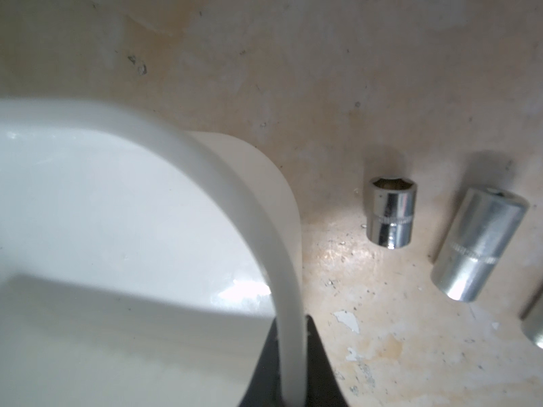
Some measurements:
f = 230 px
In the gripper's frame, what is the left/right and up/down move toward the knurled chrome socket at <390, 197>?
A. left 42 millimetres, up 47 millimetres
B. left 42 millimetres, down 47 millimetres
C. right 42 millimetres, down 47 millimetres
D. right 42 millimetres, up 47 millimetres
D
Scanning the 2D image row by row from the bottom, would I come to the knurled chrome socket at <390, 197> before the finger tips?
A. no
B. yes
A
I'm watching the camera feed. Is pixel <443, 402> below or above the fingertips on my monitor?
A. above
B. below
B
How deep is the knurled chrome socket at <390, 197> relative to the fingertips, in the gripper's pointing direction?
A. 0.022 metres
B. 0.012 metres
A
